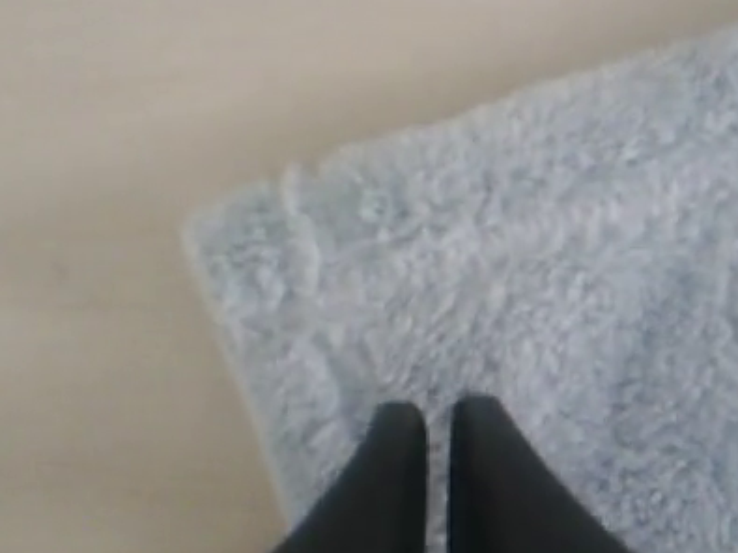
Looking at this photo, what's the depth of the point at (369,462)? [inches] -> ~3.8 inches
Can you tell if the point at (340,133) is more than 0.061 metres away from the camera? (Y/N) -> Y
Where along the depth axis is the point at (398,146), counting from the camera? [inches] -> ~5.8 inches
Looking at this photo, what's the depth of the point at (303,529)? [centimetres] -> ~8.4 centimetres
